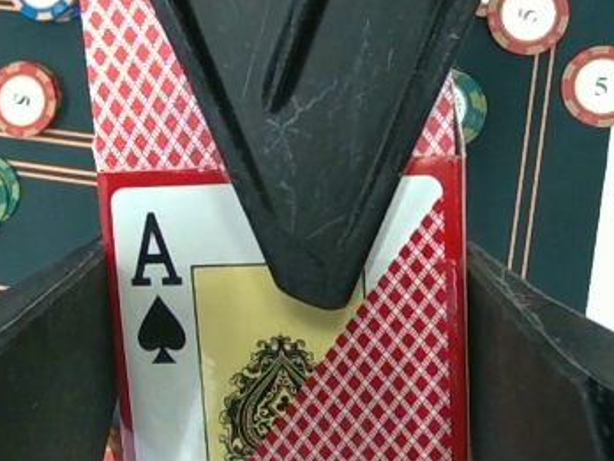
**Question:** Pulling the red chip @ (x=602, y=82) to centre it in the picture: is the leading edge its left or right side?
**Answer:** Left.

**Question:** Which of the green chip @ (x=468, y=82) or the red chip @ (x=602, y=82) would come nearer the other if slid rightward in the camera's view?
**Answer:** The green chip.

